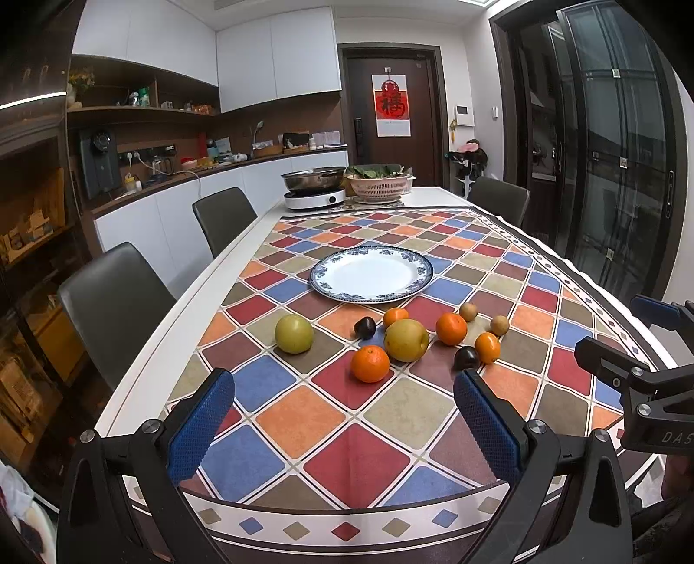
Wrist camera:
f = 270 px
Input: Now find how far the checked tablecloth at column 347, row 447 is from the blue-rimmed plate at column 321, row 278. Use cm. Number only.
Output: 31.0
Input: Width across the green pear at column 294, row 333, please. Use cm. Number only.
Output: 4.8
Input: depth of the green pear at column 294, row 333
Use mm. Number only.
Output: 308
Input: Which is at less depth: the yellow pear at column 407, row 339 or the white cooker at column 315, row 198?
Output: yellow pear
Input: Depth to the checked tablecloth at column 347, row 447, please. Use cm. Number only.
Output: 21.1
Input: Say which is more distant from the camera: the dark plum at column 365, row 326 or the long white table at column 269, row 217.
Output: long white table
